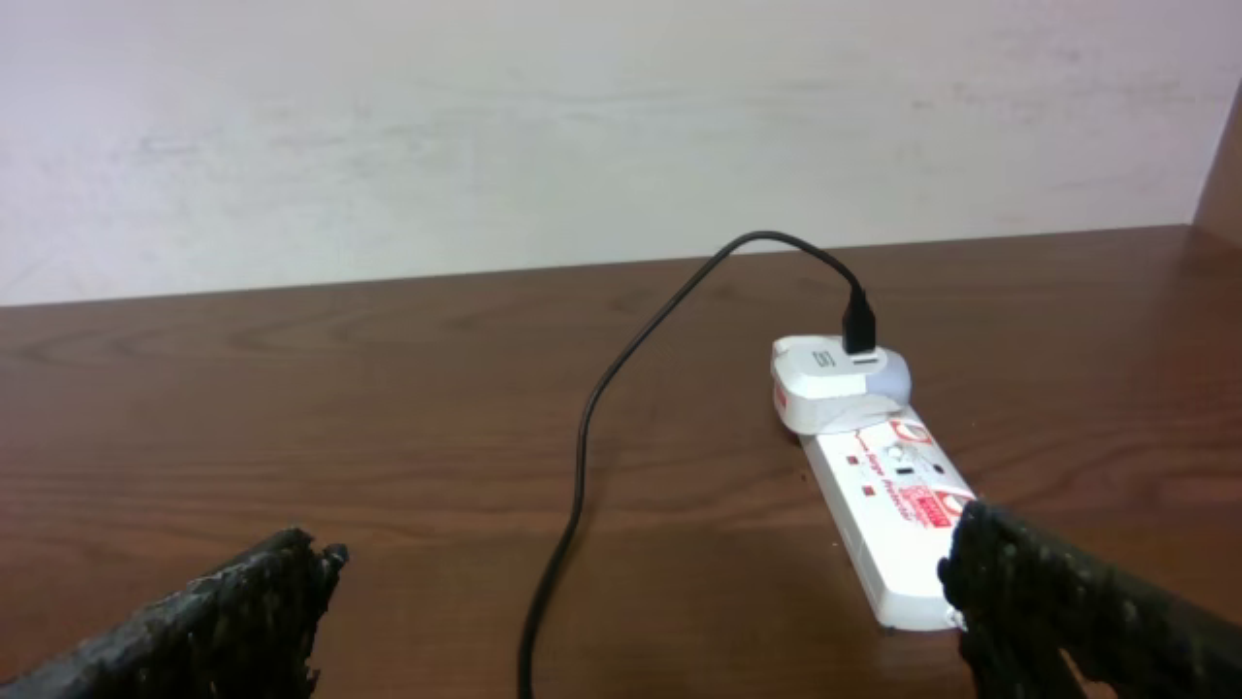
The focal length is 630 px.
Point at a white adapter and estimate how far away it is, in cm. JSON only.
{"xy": [895, 488], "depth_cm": 30.5}
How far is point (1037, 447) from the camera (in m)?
0.359
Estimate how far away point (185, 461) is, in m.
0.405
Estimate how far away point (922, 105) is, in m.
0.556
